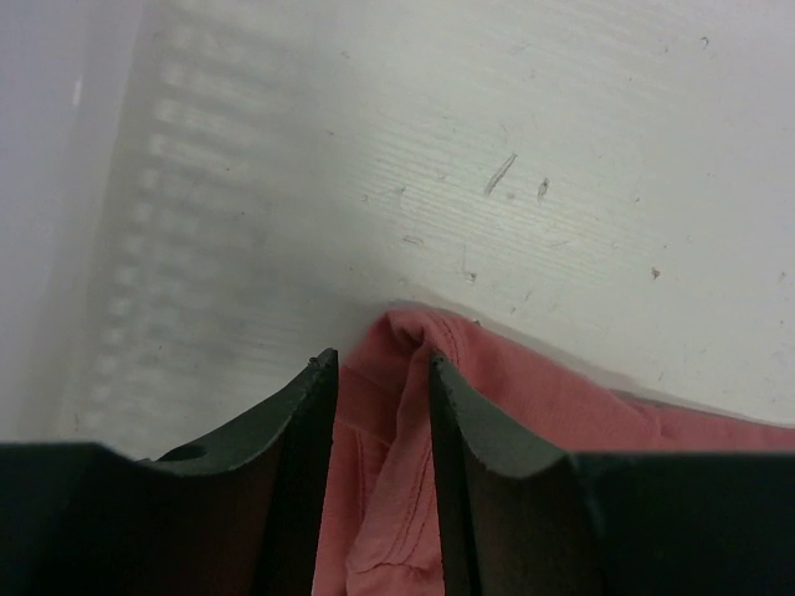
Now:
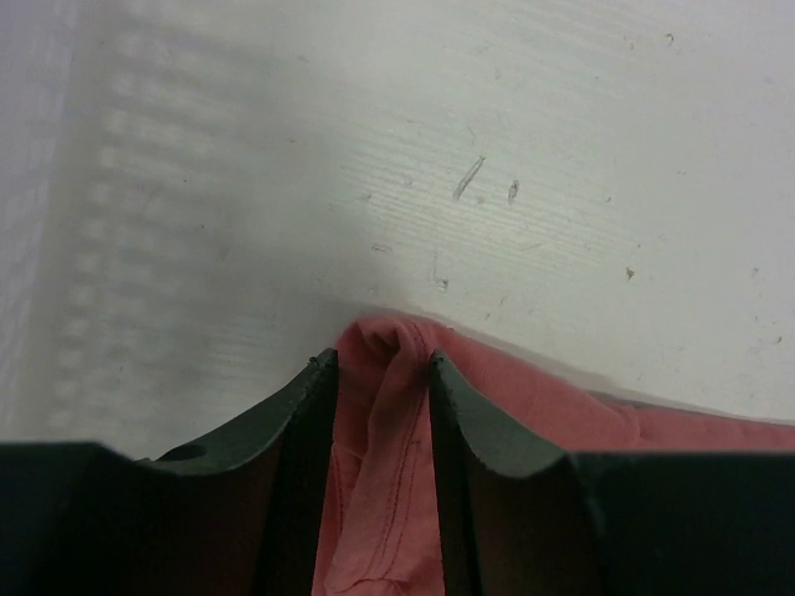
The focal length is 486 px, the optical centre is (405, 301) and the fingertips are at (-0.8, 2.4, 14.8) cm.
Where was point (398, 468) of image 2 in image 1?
[423, 457]
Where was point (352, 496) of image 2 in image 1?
[377, 481]
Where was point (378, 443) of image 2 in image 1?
[406, 432]
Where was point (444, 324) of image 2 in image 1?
[469, 318]
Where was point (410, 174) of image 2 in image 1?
[443, 169]
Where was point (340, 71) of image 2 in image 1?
[380, 67]
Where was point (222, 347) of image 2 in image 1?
[256, 329]
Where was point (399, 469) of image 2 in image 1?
[424, 459]
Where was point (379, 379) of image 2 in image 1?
[406, 370]
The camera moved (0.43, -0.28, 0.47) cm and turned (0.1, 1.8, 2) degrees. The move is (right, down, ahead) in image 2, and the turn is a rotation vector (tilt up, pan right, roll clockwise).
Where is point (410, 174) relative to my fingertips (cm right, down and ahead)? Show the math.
Match in image 1: (443, 169)
Lens distortion: small
Without the rotation = (443, 169) rotated by (-0.1, -1.8, -2) degrees = (423, 169)
Shift in x = 423 - 410 = 13 px
Pixels from centre = 423 - 405 = 18 px
Depth = (focal length · move right - pixels from centre · move ahead) / shift = (486 · 0.43 - 18 · 0.47) / 13 = (208.98 - 8.46) / 13 = 200.52 / 13 = 15.4 cm
Right of the camera = (x - centre x) · depth / focal length = (410 - 405) · 15.4 / 486 = 0.2 cm
Down from the camera = (y - centre y) · depth / focal length = (174 - 301) · 15.4 / 486 = -4.0 cm
Offset = (right, down, depth) - fingertips = (0.2, -4.0, 15.4) - (-0.8, 2.4, 14.8) = (1.0, -6.4, 0.6) cm
Between the fingers? no
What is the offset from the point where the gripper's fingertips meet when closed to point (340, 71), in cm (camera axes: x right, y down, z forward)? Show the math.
Match in image 1: (380, 67)
Lens distortion: small
Without the rotation = (380, 67) rotated by (-0.1, -1.8, -2) degrees = (357, 69)
Shift in x = 357 - 340 = 17 px
Pixels from centre = 357 - 405 = -48 px
Depth = (focal length · move right - pixels from centre · move ahead) / shift = (486 · 0.43 - (-48) · 0.47) / 17 = (208.98 - (-22.56)) / 17 = 231.54 / 17 = 13.6 cm
Right of the camera = (x - centre x) · depth / focal length = (340 - 405) · 13.6 / 486 = -1.8 cm
Down from the camera = (y - centre y) · depth / focal length = (71 - 301) · 13.6 / 486 = -6.4 cm
Offset = (right, down, depth) - fingertips = (-1.8, -6.4, 13.6) - (-0.8, 2.4, 14.8) = (-1.0, -8.8, -1.2) cm
Between the fingers? no
